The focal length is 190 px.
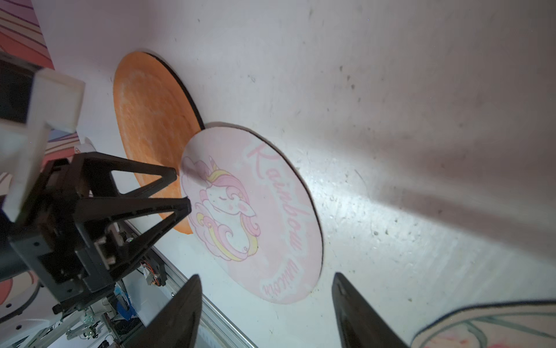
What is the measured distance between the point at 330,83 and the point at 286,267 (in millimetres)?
154

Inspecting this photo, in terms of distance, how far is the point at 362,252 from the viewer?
139 millimetres

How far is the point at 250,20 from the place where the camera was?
13.6 centimetres

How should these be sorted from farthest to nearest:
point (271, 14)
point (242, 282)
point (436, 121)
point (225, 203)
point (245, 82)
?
point (242, 282) → point (225, 203) → point (245, 82) → point (271, 14) → point (436, 121)

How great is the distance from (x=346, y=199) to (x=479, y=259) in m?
0.070

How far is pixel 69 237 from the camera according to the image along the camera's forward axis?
14.9cm

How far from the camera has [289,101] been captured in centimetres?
13.7

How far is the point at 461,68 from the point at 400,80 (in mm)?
23

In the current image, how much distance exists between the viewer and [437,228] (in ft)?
0.354

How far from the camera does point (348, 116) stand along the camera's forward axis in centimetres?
11.8

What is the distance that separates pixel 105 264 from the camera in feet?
0.512

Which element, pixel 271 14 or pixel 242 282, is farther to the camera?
pixel 242 282

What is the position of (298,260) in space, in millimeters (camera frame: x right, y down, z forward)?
(25, 73, 176)

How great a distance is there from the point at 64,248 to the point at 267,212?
6.25 inches

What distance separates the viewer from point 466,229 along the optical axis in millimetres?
101

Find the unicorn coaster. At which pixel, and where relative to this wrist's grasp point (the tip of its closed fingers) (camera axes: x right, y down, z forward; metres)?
[271,211], offset (0.000, -0.019, 0.083)

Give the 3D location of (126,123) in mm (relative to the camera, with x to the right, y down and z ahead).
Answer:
(-220, -72, 297)

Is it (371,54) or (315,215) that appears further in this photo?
(315,215)
